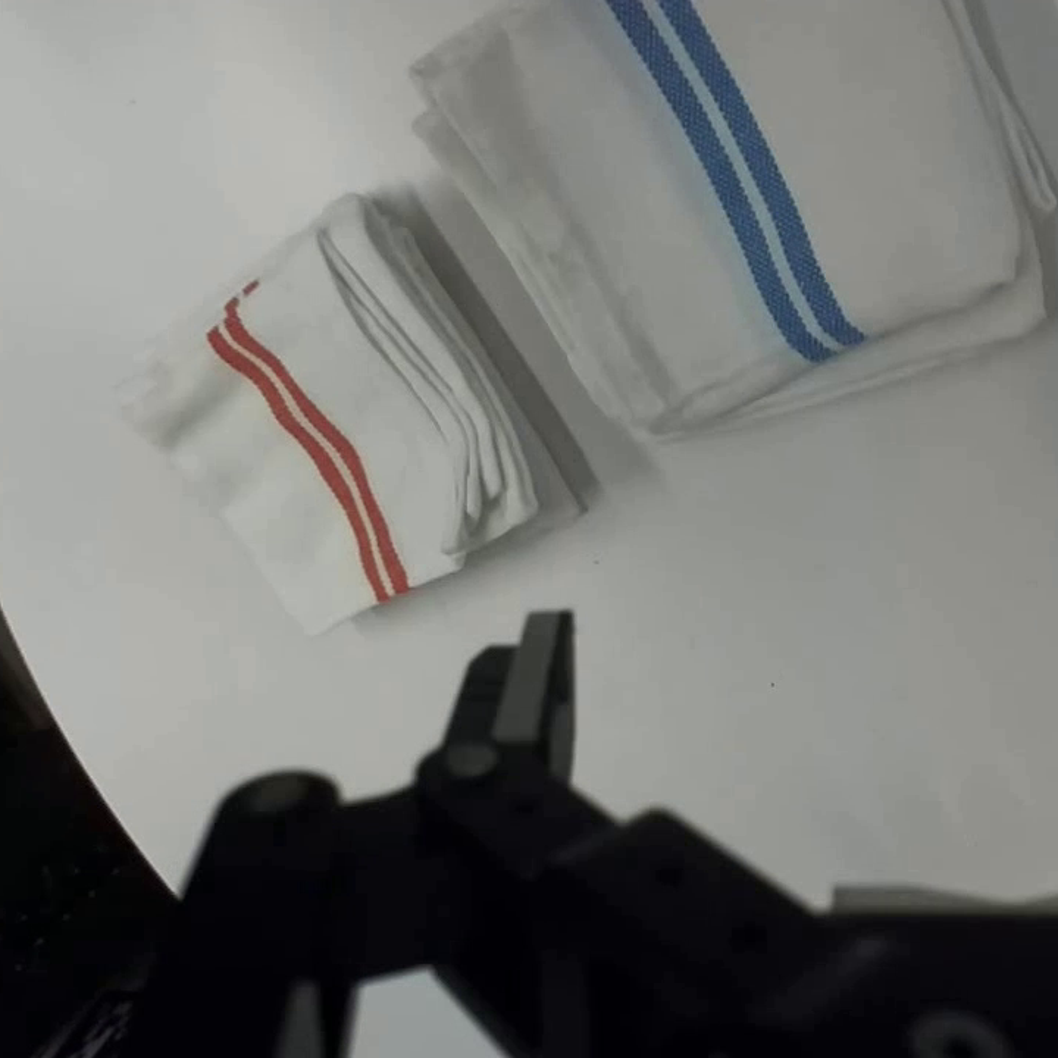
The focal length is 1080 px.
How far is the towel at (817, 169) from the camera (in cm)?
35.5
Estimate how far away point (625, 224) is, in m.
0.371
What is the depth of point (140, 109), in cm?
46.6
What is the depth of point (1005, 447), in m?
0.390
